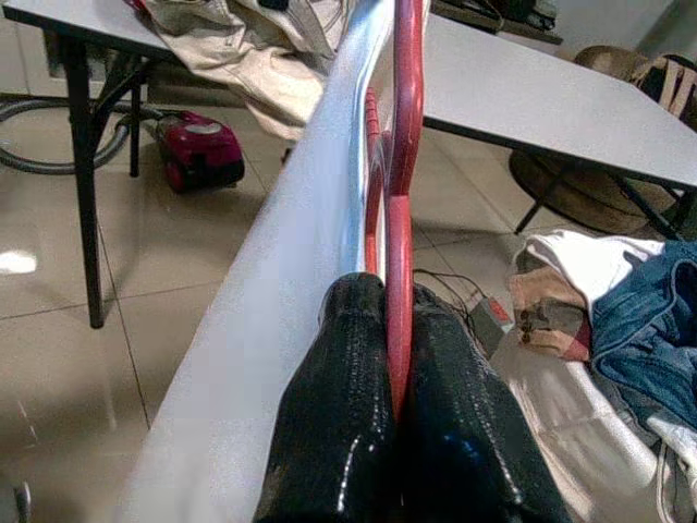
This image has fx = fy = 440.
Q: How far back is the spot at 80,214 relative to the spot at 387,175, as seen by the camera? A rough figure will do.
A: 0.78 meters
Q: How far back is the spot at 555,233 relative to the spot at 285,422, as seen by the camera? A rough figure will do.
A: 0.49 meters
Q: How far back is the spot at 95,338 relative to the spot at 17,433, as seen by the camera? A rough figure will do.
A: 0.18 meters
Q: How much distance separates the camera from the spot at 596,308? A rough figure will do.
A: 0.46 meters
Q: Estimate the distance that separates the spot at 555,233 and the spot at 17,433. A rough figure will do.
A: 1.03 meters
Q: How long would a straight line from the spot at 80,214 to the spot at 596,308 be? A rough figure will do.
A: 0.89 meters
